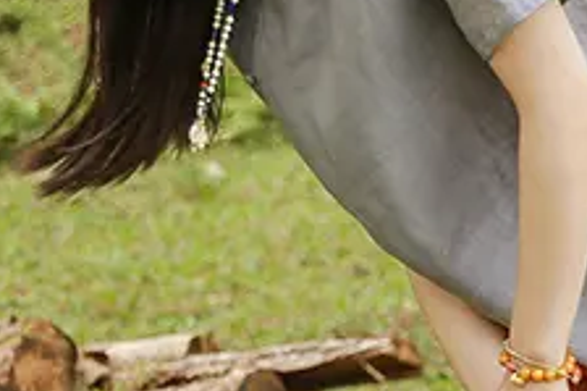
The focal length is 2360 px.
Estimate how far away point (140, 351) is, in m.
5.78
